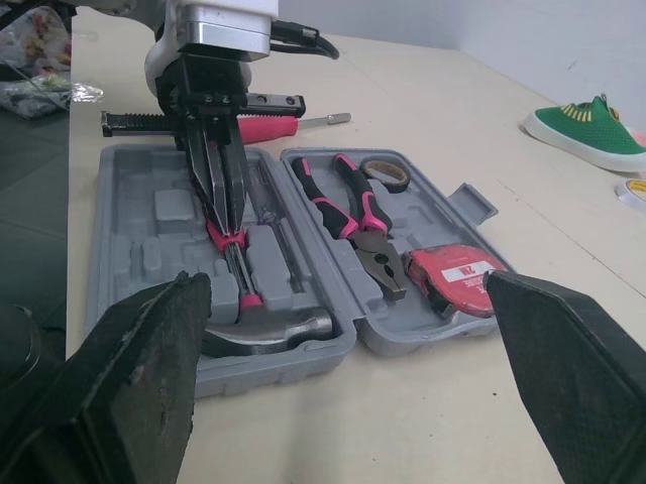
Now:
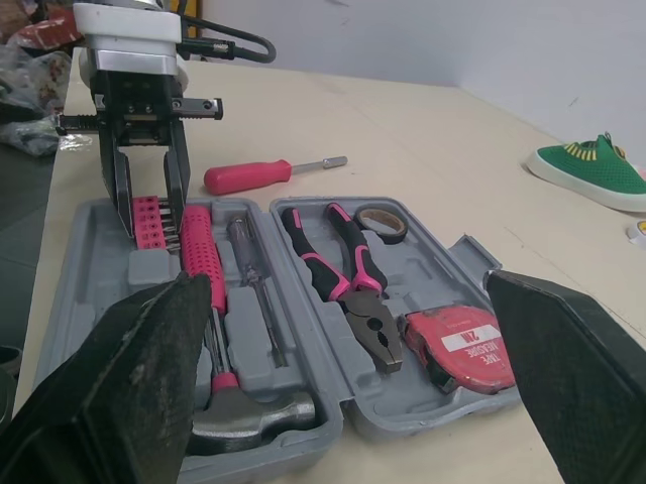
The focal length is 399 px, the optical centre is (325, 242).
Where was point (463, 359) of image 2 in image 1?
[461, 288]
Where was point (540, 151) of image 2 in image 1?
[537, 112]
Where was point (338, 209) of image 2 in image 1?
[345, 159]
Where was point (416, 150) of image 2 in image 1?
[416, 109]
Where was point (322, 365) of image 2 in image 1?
[336, 290]
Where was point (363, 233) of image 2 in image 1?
[369, 182]
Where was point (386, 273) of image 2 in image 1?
[390, 216]
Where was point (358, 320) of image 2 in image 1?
[367, 255]
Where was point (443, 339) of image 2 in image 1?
[443, 272]
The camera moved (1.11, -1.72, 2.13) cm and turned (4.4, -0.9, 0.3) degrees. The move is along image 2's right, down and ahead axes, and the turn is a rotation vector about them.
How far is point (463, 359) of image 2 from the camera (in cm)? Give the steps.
Same point in image 1: (461, 288)
Lens distortion: small
Corrected for the turn = (461, 288) rotated by (-4.4, 0.9, -0.3) degrees = (470, 319)
Parallax in y = 319 − 359 = -40 px
Pixels from centre = 319 − 242 = 77 px
Depth = (focal length × move down − pixels from centre × move ahead) ÷ parallax = (399 × (-1.72) − 77 × 2.13) ÷ (-40) = (-686.28 − 164.01) ÷ (-40) = -850.29 ÷ (-40) = 21.3 cm
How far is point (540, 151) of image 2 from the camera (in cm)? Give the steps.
Same point in image 1: (537, 112)
Lens distortion: small
Corrected for the turn = (537, 112) rotated by (-4.4, 0.9, -0.3) degrees = (540, 143)
Parallax in y = 143 − 151 = -8 px, too small to triangulate
Depth ≈ 54.7 cm
